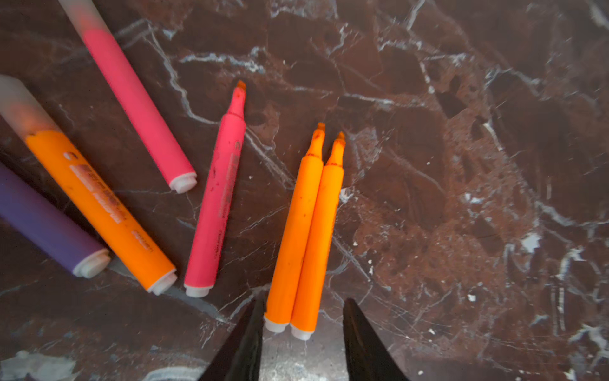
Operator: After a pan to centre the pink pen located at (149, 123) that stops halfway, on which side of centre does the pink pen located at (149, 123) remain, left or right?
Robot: left
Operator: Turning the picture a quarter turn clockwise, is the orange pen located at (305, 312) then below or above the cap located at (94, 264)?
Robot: below
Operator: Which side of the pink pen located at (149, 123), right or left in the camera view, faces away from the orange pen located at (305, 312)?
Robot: left
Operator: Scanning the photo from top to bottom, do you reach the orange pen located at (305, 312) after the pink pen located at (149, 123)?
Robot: yes
